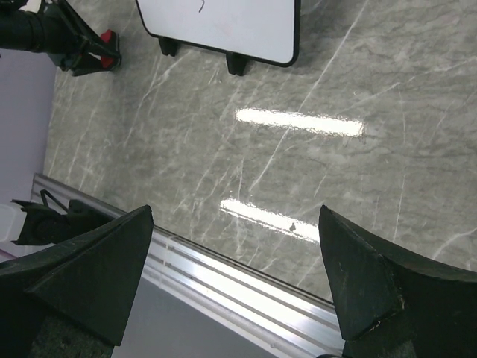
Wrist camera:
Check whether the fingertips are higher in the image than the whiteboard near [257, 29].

No.

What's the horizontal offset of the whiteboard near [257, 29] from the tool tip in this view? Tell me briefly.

Approximately 1.9 cm to the right.

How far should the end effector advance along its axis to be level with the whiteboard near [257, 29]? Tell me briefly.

Looks like 28.8 cm.

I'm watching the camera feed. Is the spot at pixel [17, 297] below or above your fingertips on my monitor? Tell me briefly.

In the image, the spot at pixel [17, 297] is below the fingertips.

